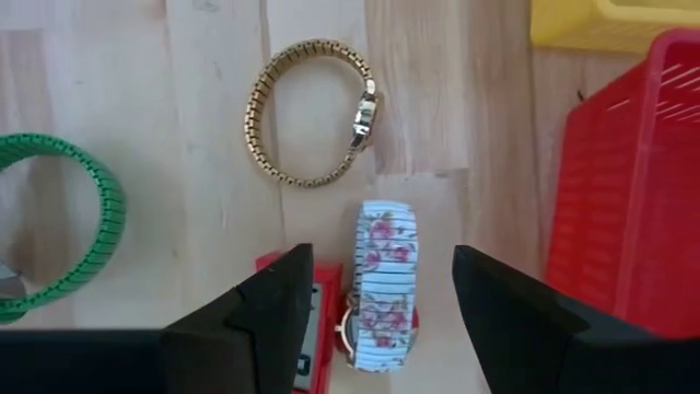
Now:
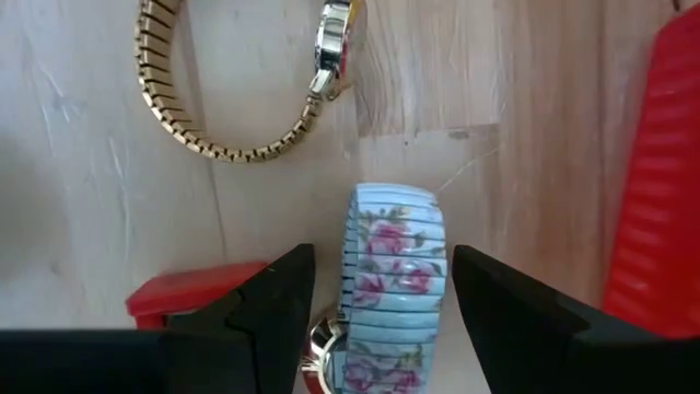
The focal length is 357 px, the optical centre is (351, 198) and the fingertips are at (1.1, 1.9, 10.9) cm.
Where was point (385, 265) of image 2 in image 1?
[381, 245]
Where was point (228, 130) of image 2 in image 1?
[294, 167]
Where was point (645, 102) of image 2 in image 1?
[563, 157]
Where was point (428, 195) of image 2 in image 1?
[407, 205]
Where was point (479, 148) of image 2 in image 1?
[455, 184]
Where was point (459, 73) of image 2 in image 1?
[442, 136]
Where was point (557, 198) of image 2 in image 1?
[508, 219]
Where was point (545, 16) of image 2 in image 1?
[496, 103]
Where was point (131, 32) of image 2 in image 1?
[244, 108]
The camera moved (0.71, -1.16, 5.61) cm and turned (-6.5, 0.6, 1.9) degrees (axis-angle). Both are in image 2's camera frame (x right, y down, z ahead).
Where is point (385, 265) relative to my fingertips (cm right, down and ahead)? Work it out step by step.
Same point in image 1: (381, 245)
Lens distortion: small
Without the rotation = (381, 245) rotated by (6.5, -0.6, -1.9) degrees = (378, 203)
Disparity in y = 203 - 265 = -62 px
Pixels from centre = 203 - 198 = 5 px
Depth = (focal length * move down - pixels from centre * move ahead) / disparity = (357 * (-1.16) - 5 * 5.61) / (-62) = (-414.12 - 28.05) / (-62) = -442.17 / (-62) = 7.1 cm
Right of the camera = (x - centre x) * depth / focal length = (385 - 351) * 7.1 / 357 = 0.7 cm
Down from the camera = (y - centre y) * depth / focal length = (265 - 198) * 7.1 / 357 = 1.3 cm
From the fingertips = (right, down, depth) - fingertips = (0.7, 1.3, 7.1) - (1.1, 1.9, 10.9) = (-0.4, -0.6, -3.8) cm
Between the fingers? no
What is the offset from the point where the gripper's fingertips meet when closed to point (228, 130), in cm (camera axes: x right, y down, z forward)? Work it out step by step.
Same point in image 1: (294, 167)
Lens distortion: small
Without the rotation = (294, 167) rotated by (6.5, -0.6, -1.9) degrees = (288, 128)
Disparity in x = 288 - 228 = 60 px
Pixels from centre = 288 - 351 = -63 px
Depth = (focal length * move right - pixels from centre * move ahead) / disparity = (357 * 0.71 - (-63) * 5.61) / 60 = (253.47 - (-353.43)) / 60 = 606.9 / 60 = 10.1 cm
Right of the camera = (x - centre x) * depth / focal length = (228 - 351) * 10.1 / 357 = -3.5 cm
Down from the camera = (y - centre y) * depth / focal length = (130 - 198) * 10.1 / 357 = -1.9 cm
From the fingertips = (right, down, depth) - fingertips = (-3.5, -1.9, 10.1) - (1.1, 1.9, 10.9) = (-4.6, -3.8, -0.8) cm
Between the fingers? no
